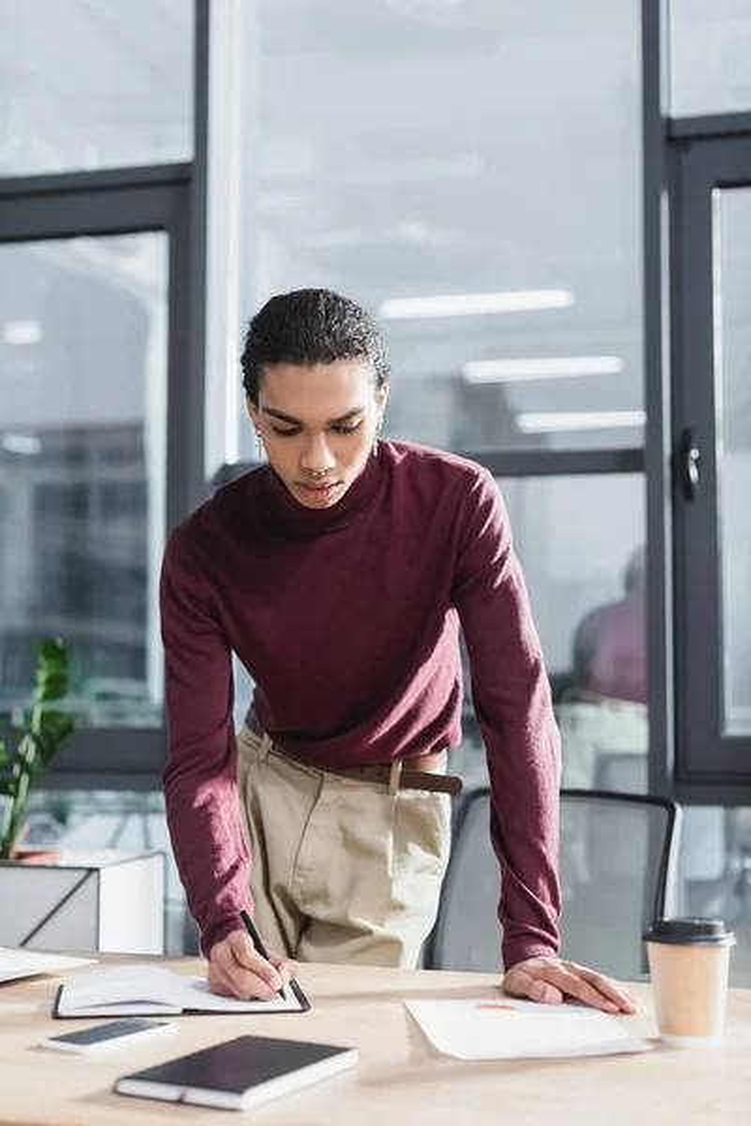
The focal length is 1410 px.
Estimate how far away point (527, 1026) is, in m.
1.282
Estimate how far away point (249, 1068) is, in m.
1.113
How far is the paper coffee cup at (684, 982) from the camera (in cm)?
124.4
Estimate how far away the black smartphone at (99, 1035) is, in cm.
126.1
